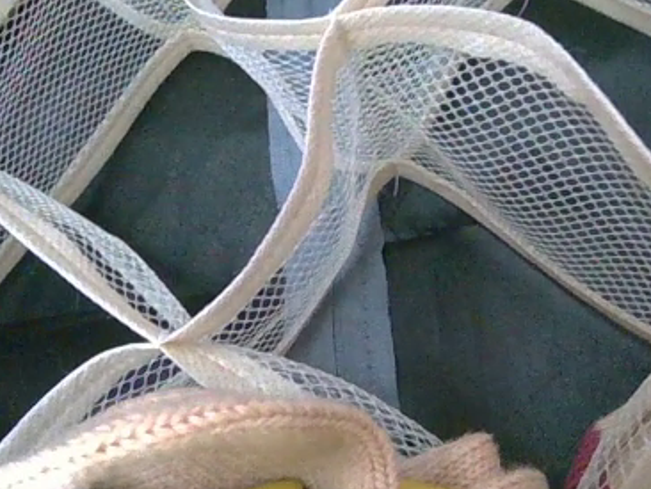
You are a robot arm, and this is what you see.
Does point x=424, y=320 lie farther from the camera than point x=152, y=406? yes
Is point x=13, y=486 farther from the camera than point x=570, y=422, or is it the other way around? point x=570, y=422
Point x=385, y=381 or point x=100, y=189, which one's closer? point x=385, y=381
